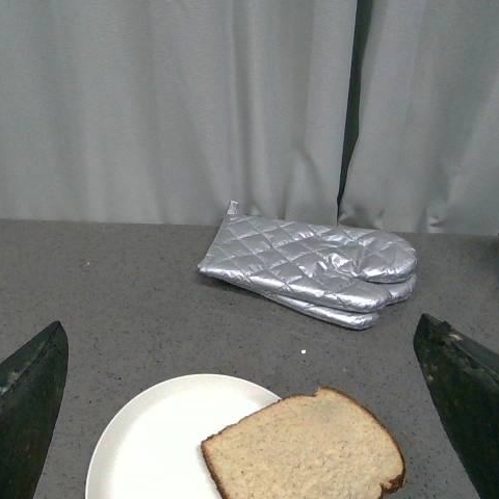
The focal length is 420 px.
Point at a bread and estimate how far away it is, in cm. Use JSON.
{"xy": [318, 446], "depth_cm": 32.3}
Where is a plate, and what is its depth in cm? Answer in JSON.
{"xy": [148, 456], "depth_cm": 34.3}
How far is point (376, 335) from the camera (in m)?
0.470
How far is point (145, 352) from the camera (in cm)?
43.6
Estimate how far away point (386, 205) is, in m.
0.633
